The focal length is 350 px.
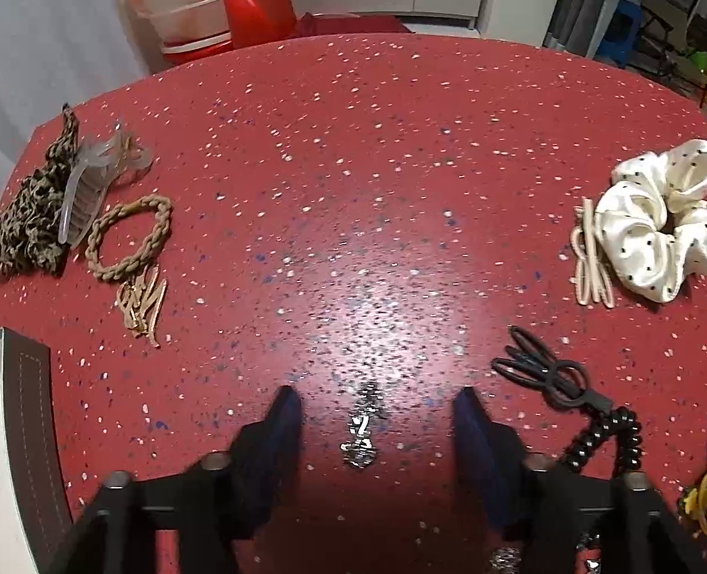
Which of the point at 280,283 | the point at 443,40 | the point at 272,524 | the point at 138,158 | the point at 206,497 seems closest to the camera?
the point at 206,497

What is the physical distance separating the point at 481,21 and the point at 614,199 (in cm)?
158.0

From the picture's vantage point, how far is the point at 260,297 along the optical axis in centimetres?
14.3

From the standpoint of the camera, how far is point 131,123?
21.1 centimetres

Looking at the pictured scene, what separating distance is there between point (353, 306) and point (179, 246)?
0.302ft

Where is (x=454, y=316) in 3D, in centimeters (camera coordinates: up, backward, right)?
(-1.2, -13.5, 4.0)

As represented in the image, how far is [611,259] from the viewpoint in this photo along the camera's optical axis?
0.131m

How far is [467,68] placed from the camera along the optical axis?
0.682 feet

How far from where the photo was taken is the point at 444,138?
0.175m

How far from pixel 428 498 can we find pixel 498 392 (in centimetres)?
4.8

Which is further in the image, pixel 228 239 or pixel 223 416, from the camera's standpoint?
pixel 228 239

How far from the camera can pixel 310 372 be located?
0.426 feet

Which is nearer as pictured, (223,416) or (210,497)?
(210,497)

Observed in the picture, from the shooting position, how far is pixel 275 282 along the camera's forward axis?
5.73 inches

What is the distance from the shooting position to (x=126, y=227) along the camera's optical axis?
165 mm

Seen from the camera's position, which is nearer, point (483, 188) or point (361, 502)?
point (361, 502)

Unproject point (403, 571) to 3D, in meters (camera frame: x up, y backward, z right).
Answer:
(-0.104, -0.097, 0.017)

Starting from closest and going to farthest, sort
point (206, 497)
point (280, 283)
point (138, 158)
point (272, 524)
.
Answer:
point (206, 497) < point (272, 524) < point (280, 283) < point (138, 158)

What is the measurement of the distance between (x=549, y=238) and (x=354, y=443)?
12.6 cm

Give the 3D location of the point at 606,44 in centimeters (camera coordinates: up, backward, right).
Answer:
(117.0, -102.0, 114.6)

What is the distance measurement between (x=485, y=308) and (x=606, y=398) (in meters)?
0.065

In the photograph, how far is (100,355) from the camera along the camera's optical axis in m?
0.137

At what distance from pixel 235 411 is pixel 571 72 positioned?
0.335 meters
